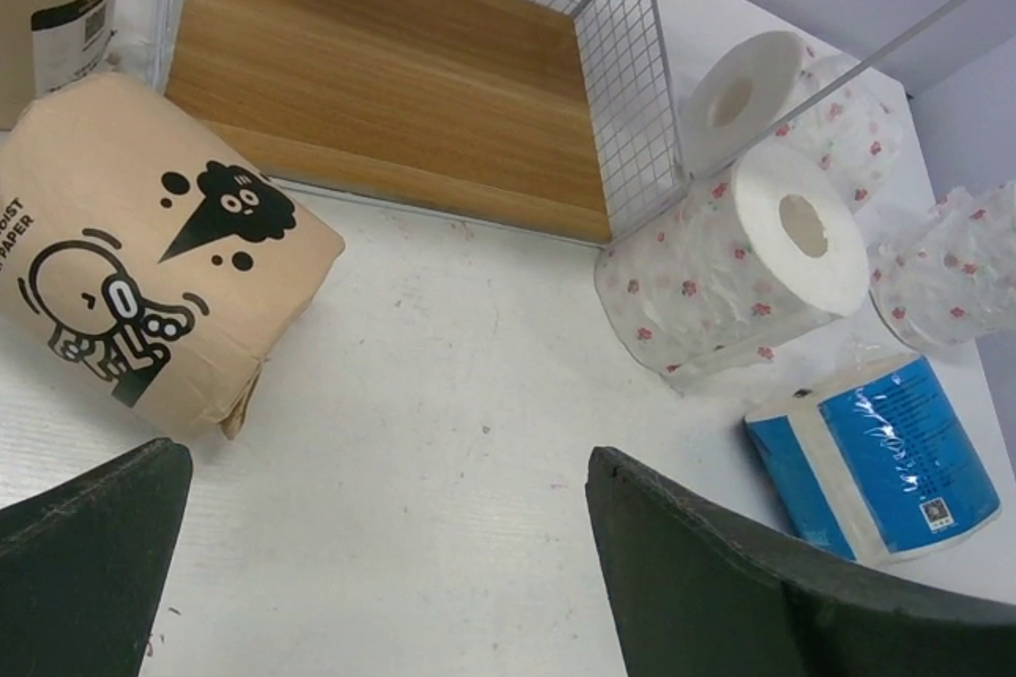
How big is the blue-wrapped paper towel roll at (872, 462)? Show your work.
Actual span: about 10.9 cm
Opposite edges: (831, 379), (918, 553)
Apparent span = sqrt((918 - 831)^2 + (553 - 379)^2) = 195 px
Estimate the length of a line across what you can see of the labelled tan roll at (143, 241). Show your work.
Actual span: about 10.6 cm
Opposite edges: (57, 365), (216, 137)
Apparent span = sqrt((216 - 57)^2 + (365 - 137)^2) = 278 px
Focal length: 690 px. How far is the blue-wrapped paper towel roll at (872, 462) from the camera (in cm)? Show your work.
Depth = focal length * actual span / apparent span = 690 * 10.9 / 195 = 38.6 cm
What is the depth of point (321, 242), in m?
0.276
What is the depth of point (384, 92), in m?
0.411
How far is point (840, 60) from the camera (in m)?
0.470
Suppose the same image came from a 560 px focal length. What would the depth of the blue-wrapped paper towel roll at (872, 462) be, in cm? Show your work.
Depth = focal length * actual span / apparent span = 560 * 10.9 / 195 = 31.3 cm
